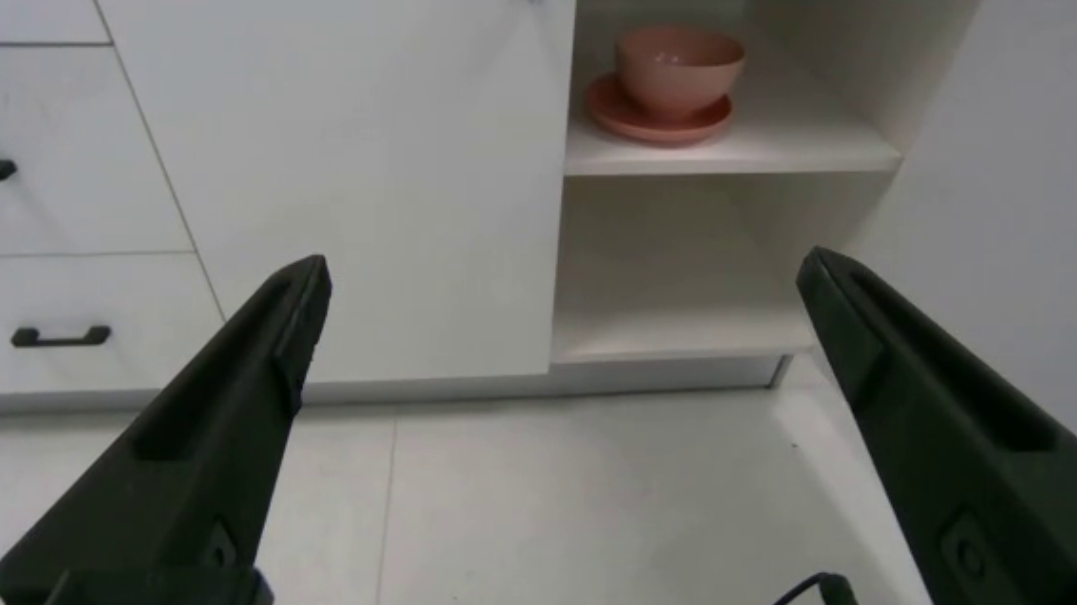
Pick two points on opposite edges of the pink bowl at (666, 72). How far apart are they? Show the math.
Actual span ~ 12.6 cm
Opposite edges: (619, 72), (741, 72)
Span in pixels = 741 - 619 = 122 px
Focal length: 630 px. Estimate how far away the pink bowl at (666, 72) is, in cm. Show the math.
Distance = focal length * actual span / span in pixels = 630 * 12.6 / 122 = 65.1 cm
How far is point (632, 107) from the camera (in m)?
0.697
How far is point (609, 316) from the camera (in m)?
0.869
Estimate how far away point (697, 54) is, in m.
0.726
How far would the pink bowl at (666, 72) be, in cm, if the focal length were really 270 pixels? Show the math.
Distance = focal length * actual span / span in pixels = 270 * 12.6 / 122 = 27.9 cm
